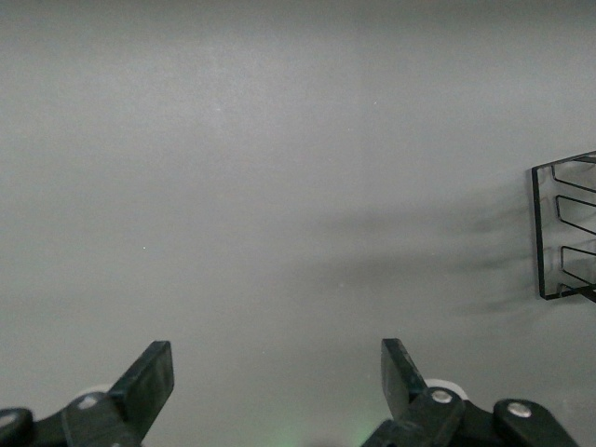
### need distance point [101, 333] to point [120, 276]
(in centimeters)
11.7 cm

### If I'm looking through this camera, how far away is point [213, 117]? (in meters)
0.537 m

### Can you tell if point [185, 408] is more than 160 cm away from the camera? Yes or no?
no

